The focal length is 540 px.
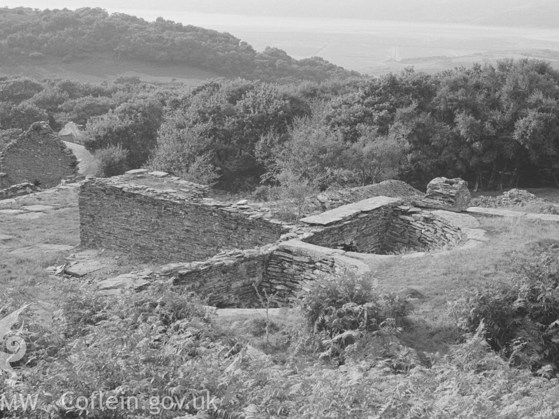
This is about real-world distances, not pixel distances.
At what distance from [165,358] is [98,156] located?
2204 centimetres

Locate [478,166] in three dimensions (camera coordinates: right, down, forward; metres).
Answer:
(12.15, -2.65, 33.21)

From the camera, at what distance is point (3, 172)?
882 inches

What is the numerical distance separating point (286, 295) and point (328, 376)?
13.2ft

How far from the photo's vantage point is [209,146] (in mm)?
34634

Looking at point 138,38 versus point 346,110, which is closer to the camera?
point 346,110

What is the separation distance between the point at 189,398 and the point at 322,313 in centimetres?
236

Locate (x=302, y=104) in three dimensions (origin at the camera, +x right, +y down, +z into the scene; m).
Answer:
(1.75, -7.88, 40.35)

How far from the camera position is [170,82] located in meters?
67.0

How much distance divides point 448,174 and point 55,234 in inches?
983

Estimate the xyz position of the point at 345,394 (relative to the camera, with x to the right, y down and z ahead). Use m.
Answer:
(0.55, 1.57, 4.58)

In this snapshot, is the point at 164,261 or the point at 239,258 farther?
the point at 164,261

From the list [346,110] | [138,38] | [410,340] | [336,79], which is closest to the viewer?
[410,340]

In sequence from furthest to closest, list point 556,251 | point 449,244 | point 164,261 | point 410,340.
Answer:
point 164,261 → point 449,244 → point 556,251 → point 410,340

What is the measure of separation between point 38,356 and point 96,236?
30.1 feet

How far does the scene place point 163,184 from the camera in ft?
48.4

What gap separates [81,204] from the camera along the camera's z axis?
14.3m

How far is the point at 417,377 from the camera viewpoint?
17.0ft

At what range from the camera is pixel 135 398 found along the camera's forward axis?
4.46 metres

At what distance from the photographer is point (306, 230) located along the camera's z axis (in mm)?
10277

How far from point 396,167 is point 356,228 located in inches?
485

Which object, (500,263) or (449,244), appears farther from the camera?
(449,244)

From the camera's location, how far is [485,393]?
4.72 meters
